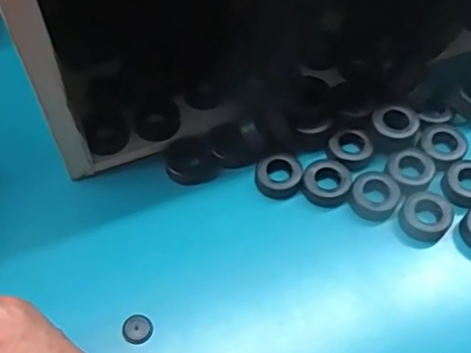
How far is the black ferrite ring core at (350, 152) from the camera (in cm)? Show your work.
Endpoints: (327, 149), (374, 149)
Actual span ≈ 3.8 cm
Span in the image = 374 − 327 = 47 px
Focal length ≈ 570 px
Depth = focal length × actual span ÷ span in the image = 570 × 3.8 ÷ 47 = 46.1 cm
